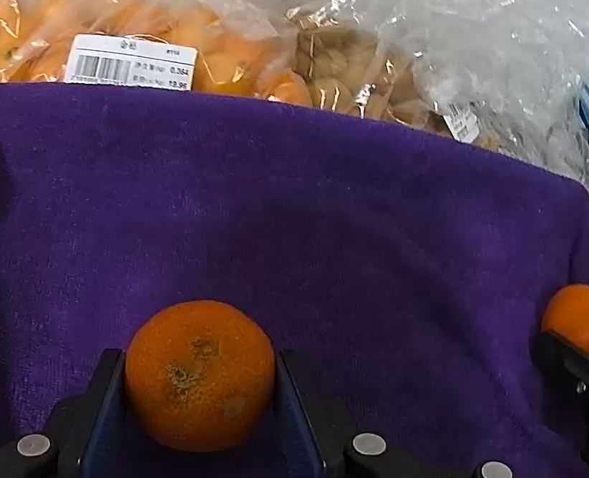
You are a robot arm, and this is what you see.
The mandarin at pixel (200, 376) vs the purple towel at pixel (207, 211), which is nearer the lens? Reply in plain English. From the camera's viewpoint, the closer of the mandarin at pixel (200, 376) and the purple towel at pixel (207, 211) is the mandarin.
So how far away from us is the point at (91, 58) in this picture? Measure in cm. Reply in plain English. The point at (91, 58) appears at a camera distance of 16.2 centimeters.
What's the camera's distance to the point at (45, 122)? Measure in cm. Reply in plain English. The camera sees the point at (45, 122) at a depth of 13.8 centimeters.
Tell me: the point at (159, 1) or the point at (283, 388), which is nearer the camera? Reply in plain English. Of the point at (159, 1) and the point at (283, 388), the camera is closer to the point at (283, 388).
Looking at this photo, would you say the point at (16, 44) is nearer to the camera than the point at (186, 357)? no
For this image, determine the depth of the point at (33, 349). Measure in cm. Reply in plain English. The scene depth at the point at (33, 349) is 11.7 centimeters.
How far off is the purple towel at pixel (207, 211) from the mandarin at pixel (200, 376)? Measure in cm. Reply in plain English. Straight-line distance, the mandarin at pixel (200, 376) to the purple towel at pixel (207, 211): 8.4 centimeters.
